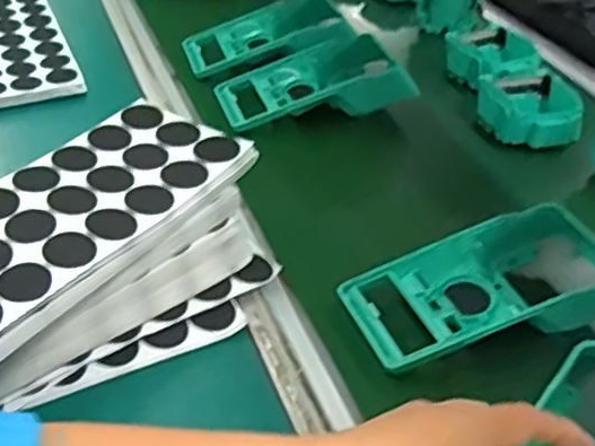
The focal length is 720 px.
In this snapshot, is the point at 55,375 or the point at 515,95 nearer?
the point at 55,375

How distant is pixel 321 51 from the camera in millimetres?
778

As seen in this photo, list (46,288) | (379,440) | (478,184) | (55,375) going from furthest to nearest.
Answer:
1. (478,184)
2. (55,375)
3. (46,288)
4. (379,440)

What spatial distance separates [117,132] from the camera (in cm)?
54.6

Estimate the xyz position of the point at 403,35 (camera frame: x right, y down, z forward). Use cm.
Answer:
(12.4, -23.4, 94.5)

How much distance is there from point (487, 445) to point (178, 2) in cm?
75.5

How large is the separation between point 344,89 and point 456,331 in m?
0.300

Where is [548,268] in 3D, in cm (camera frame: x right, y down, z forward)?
(18.4, 3.4, 61.4)

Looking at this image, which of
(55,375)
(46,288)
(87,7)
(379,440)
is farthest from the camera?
(87,7)

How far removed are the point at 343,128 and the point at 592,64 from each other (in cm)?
29.6

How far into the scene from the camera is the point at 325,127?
0.747 m

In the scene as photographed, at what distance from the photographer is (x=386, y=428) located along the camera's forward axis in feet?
1.197

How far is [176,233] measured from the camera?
0.494 m

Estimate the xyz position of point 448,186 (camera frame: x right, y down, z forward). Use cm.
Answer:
(13.8, -3.6, 74.6)

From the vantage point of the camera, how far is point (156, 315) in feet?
1.619

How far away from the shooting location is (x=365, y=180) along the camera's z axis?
2.449 ft

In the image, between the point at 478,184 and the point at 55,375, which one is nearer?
the point at 55,375

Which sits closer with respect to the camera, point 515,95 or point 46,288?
point 46,288

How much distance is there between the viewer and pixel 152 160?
534mm

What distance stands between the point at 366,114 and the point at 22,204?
395mm

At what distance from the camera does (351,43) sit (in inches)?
30.72

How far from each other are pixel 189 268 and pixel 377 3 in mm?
606

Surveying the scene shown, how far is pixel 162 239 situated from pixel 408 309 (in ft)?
0.602
